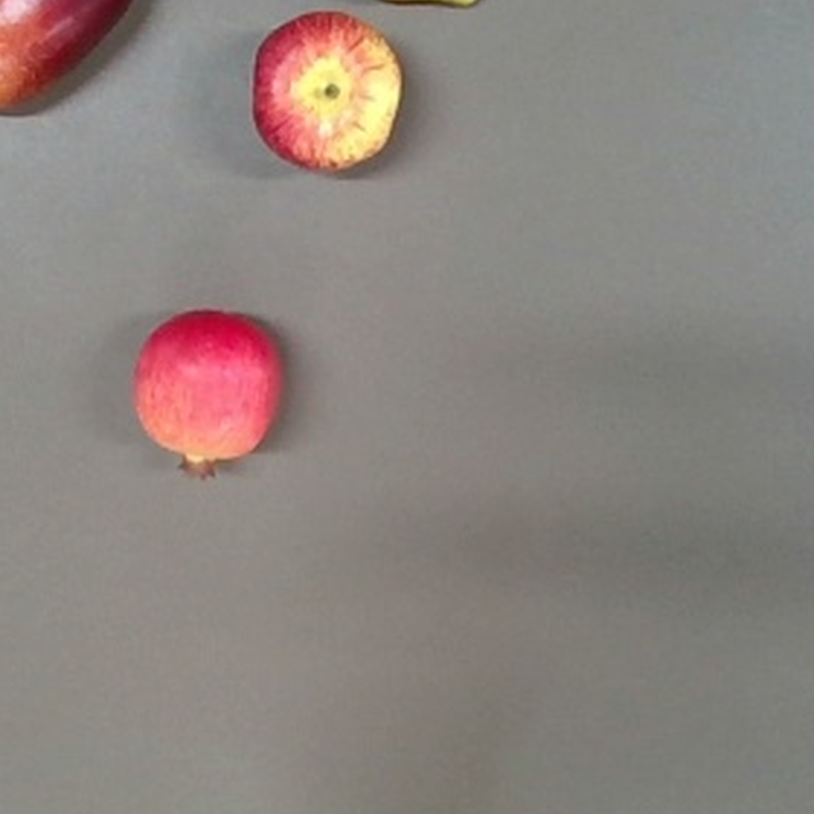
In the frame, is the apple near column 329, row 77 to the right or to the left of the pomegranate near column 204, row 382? right
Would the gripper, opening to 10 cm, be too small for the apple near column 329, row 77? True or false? False.
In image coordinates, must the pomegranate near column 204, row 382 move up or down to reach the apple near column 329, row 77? up
